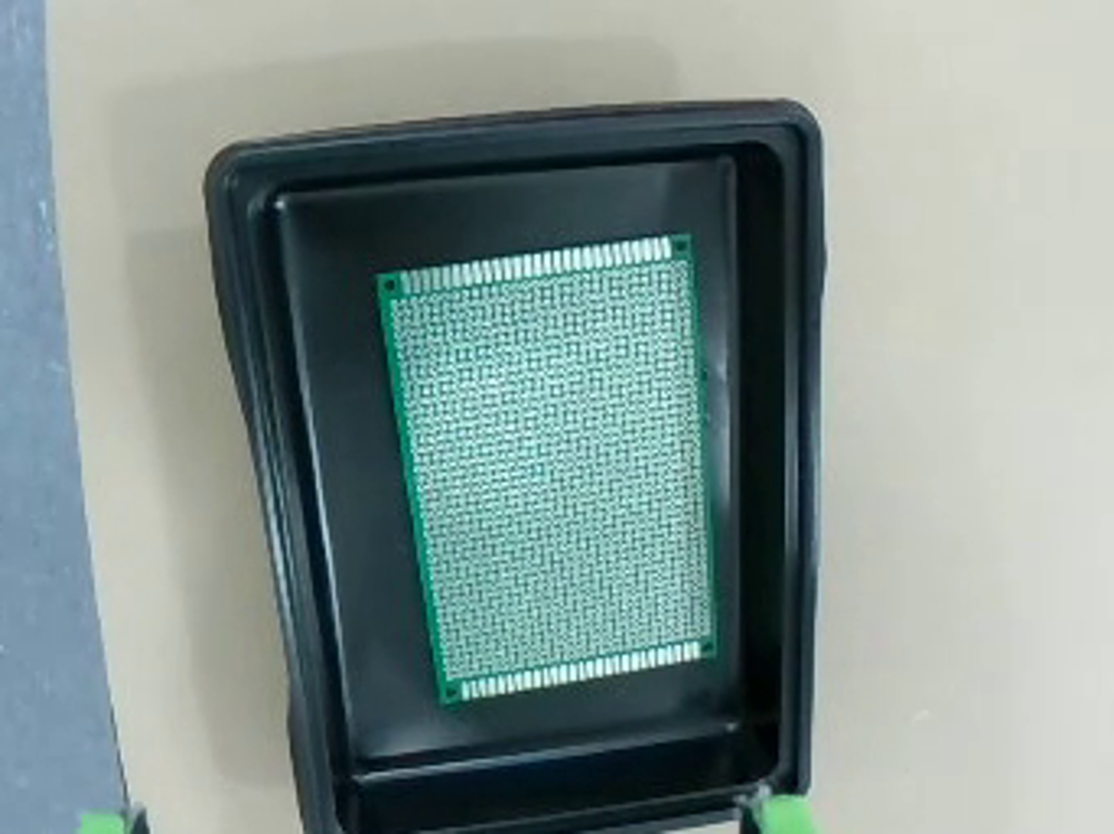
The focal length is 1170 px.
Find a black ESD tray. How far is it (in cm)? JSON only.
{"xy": [405, 780], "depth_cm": 31.9}
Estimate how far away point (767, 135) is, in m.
0.25
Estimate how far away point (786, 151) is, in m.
0.25
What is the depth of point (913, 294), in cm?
29.9
